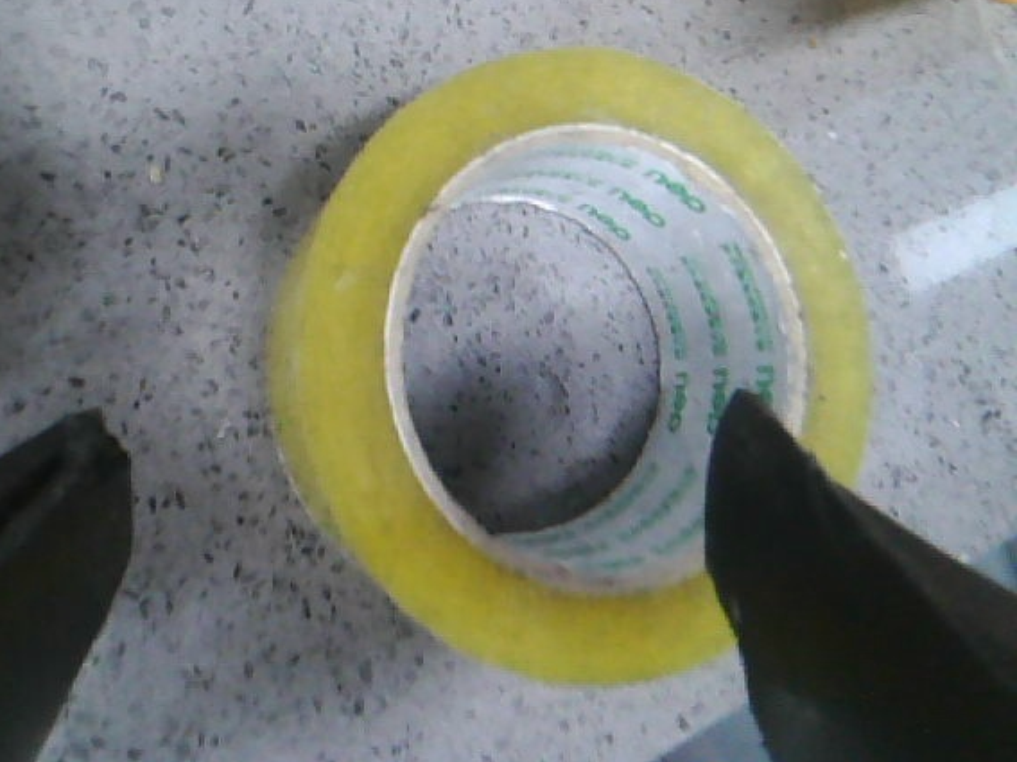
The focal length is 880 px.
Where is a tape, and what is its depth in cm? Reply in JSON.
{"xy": [599, 137], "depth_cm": 16.4}
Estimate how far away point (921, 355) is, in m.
0.235
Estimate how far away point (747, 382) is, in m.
0.181
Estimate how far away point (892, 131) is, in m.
0.243
